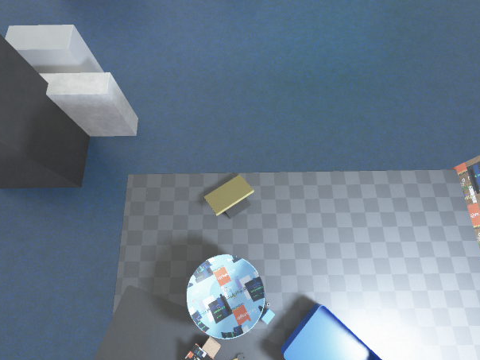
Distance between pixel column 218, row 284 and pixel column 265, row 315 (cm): 17.3 centimeters
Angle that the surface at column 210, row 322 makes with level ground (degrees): 39°
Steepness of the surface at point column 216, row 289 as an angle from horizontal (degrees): 0°
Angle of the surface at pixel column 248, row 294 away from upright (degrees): 61°
